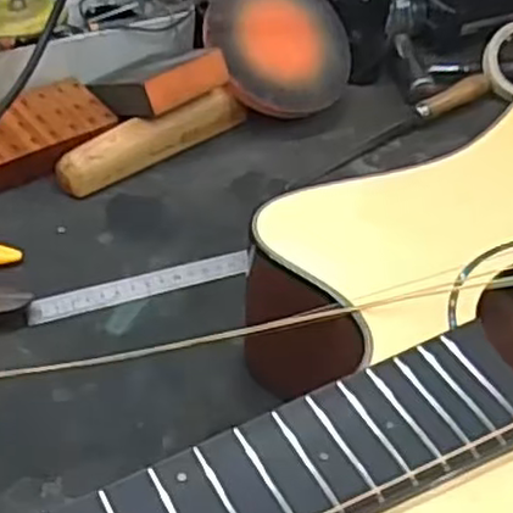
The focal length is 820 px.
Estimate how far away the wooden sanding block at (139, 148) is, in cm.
60.9
